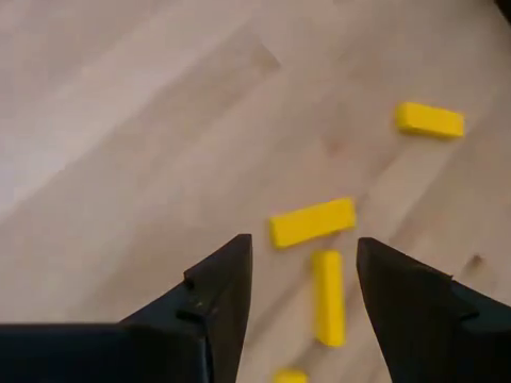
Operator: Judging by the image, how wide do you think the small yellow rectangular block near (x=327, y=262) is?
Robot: 2.2 centimetres
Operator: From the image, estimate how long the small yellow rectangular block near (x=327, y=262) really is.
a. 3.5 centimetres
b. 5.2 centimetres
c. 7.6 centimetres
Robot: c
